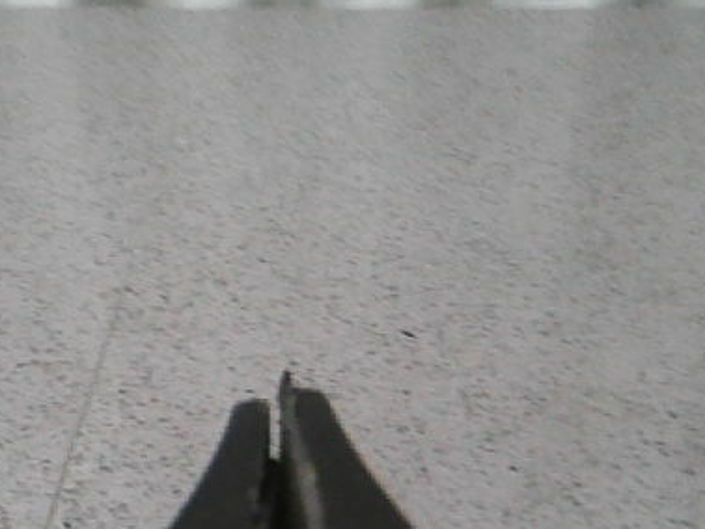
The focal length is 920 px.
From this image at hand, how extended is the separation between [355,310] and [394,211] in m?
0.078

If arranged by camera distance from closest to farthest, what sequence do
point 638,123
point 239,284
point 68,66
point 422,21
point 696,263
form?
point 239,284 < point 696,263 < point 638,123 < point 68,66 < point 422,21

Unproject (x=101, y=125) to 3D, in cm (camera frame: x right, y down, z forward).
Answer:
(-14.4, -8.0, 51.5)

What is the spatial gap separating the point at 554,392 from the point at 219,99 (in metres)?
0.284

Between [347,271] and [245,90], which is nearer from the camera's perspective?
[347,271]

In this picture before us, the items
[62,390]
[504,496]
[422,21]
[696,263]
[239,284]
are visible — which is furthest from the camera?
[422,21]

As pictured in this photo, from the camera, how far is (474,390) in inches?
14.01

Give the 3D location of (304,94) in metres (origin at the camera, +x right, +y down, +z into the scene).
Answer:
(-0.029, -0.104, 0.554)

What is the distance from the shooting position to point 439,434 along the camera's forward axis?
1.108 feet

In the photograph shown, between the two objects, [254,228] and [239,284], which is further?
[254,228]

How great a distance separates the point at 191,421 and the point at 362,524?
0.855 ft

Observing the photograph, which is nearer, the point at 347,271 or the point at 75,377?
the point at 75,377

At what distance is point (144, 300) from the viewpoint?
389 millimetres

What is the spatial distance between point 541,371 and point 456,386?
0.035 meters

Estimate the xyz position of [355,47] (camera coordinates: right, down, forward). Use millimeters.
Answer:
(2, -145, 609)

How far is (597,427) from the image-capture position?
344 millimetres

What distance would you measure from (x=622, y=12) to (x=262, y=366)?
17.17 inches

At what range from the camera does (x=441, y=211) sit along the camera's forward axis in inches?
17.84

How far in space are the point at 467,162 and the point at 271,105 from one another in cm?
12.5

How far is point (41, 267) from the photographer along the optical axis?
15.96 inches

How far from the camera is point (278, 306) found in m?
0.391

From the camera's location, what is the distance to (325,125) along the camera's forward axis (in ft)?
1.712

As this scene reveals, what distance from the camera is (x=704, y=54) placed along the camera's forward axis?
0.609 meters
